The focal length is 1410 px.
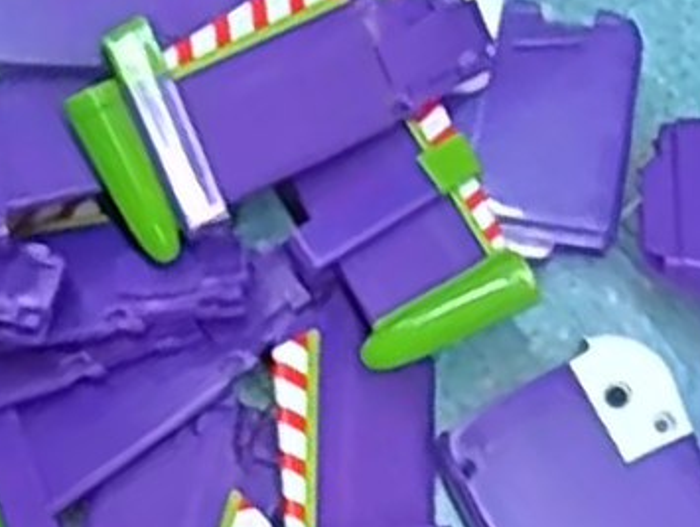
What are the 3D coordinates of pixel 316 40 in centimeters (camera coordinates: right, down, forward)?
(-0.7, -4.7, 30.1)

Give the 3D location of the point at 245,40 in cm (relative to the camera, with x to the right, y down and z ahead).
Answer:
(-2.2, -4.7, 29.7)

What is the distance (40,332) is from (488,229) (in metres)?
0.093

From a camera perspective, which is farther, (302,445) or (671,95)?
(671,95)

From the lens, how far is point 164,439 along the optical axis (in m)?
0.297

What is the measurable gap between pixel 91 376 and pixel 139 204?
3.8 centimetres

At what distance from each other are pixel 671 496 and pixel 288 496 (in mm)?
80

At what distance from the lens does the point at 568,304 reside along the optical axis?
12.49 inches

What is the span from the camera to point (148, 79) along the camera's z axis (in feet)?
0.935

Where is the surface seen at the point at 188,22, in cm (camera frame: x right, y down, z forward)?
(-3.3, -5.0, 29.4)

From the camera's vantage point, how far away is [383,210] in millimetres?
299

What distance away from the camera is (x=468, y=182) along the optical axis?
11.76 inches

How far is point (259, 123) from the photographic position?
0.297 metres

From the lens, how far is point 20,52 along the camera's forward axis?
29.2 centimetres

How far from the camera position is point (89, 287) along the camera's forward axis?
0.968 feet

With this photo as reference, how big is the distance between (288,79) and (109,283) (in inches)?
2.22

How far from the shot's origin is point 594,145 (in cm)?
31.2

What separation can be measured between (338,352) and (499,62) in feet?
0.250

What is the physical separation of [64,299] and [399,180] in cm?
7.4
